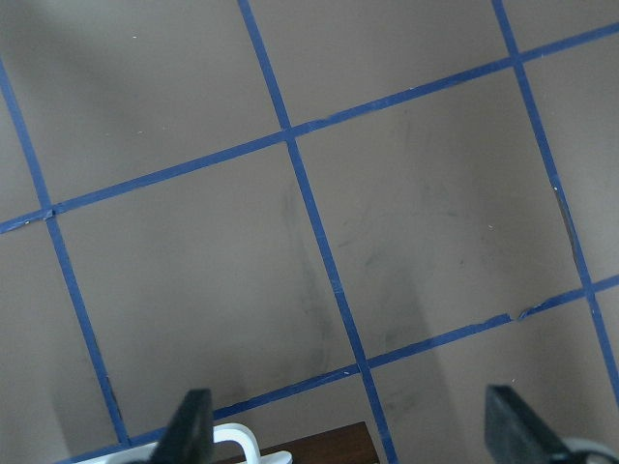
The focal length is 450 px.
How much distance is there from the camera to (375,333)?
0.443 metres

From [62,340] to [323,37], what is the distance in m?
0.390

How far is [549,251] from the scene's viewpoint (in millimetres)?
448

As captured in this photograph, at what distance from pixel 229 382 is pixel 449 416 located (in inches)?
8.71

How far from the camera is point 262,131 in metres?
0.437

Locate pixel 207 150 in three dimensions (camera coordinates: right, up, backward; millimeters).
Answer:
(-105, 77, -435)

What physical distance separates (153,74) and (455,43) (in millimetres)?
297

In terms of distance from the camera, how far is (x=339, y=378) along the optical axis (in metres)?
0.443

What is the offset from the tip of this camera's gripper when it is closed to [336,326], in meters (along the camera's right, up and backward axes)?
(0.010, -0.036, -0.283)

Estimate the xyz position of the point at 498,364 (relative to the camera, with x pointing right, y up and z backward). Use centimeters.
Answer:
(18.4, -13.6, -44.8)

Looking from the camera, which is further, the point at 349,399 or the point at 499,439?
the point at 349,399

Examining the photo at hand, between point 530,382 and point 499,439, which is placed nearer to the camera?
point 499,439

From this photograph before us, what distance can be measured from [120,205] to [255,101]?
165mm

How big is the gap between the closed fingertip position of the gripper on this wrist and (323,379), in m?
0.297

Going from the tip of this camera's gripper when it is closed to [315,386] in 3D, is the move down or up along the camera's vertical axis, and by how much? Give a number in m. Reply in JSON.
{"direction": "down", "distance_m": 0.096}

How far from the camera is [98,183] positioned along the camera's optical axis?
17.02 inches

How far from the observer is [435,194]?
0.443 metres

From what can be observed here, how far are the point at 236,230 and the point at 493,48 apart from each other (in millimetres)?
312

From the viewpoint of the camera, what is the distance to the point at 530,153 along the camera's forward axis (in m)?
0.446

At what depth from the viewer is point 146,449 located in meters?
0.433

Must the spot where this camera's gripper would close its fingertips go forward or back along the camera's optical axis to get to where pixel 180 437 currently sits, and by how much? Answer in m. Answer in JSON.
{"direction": "back", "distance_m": 0.045}

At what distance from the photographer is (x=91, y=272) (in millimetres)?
433

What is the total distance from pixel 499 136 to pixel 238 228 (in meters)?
0.274

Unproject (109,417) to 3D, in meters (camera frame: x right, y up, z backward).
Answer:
(-0.201, -0.184, -0.436)
